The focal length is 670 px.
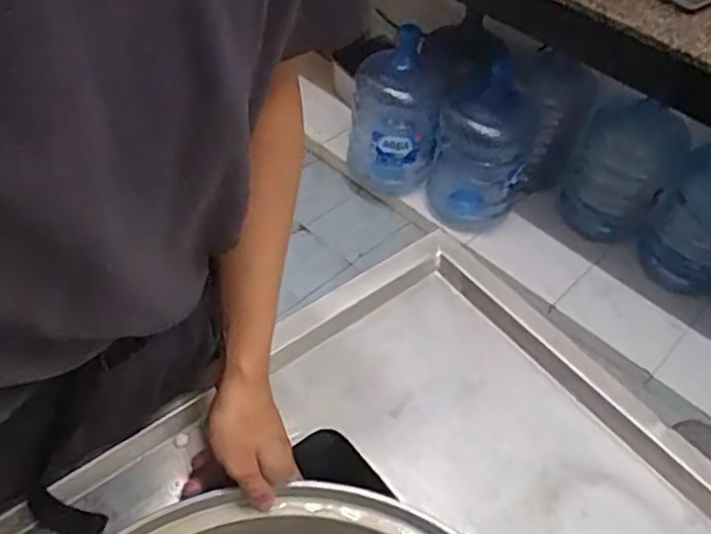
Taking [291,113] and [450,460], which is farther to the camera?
[450,460]

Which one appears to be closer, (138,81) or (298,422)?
(138,81)

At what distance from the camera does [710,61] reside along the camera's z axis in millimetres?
1183

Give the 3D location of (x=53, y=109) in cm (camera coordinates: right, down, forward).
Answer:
(-11.1, -5.8, 24.6)

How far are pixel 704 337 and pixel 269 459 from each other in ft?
5.087

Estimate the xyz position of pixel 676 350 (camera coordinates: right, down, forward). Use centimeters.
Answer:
(85.9, 22.4, 178.1)

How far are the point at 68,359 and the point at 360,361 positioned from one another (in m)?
0.402

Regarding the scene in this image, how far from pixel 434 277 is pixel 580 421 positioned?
8.95 inches

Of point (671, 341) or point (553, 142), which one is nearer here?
point (671, 341)

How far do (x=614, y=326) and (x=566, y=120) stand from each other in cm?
61.1

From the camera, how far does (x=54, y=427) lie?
1.568ft

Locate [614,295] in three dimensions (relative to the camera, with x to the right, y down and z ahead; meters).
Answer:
(0.742, 0.082, 1.903)

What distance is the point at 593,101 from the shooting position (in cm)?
189.6

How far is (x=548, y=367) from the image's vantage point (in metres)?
0.732

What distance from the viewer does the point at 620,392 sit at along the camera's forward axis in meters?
0.698

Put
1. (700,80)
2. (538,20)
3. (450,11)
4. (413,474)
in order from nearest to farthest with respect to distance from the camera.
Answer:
(413,474)
(700,80)
(538,20)
(450,11)

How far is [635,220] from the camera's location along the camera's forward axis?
187.9 cm

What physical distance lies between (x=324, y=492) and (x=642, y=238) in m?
1.561

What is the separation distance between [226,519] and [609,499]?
358mm

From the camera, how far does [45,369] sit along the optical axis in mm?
351

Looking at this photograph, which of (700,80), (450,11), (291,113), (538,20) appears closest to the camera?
(291,113)

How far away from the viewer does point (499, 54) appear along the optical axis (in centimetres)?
185.4

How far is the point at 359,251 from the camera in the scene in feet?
6.390
